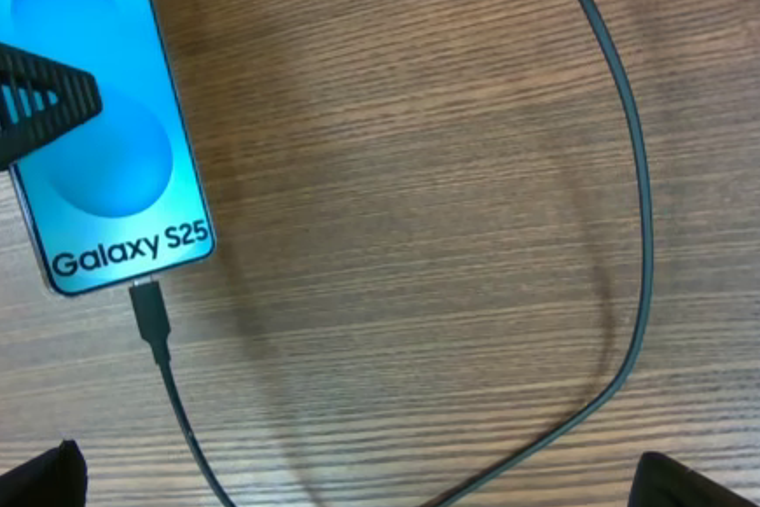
**Question:** Identify whether the end effector should move up or down in the wrist image to point at the phone @ (109, 189). Answer in a sentence.
**Answer:** Shift up, then it points at the phone @ (109, 189).

**Question:** How far does the hand have to reach forward to get level with the phone @ (109, 189) in mm? Tell me briefly.
**Answer:** 133 millimeters along the approach axis.

**Question:** which way to nudge the arm for the phone @ (109, 189), left or right
Tell me briefly.
**Answer:** From what I can see, left.

